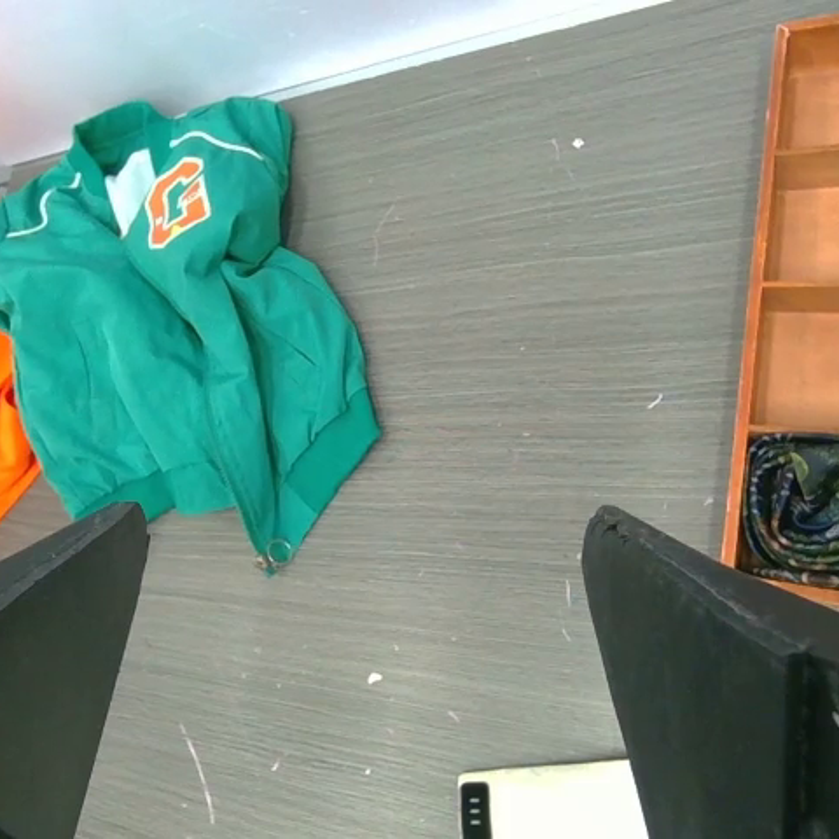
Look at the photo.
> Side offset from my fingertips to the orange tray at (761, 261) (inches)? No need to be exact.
Right 9 inches
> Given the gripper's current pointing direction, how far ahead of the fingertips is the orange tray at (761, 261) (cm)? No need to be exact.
Approximately 27 centimeters
